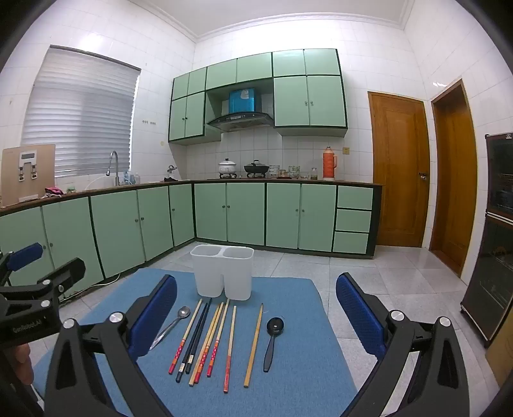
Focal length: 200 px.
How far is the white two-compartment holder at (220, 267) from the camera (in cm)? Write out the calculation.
Real size ≈ 14.3 cm
Edges: (193, 270), (252, 274)
Apparent size = √((252 - 193)² + (274 - 270)²) = 59 px
Distance = focal length × real size / apparent size = 200 × 14.3 / 59 = 48.5 cm
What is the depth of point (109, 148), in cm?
160.5
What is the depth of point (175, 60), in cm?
218.2
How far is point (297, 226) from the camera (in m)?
2.006
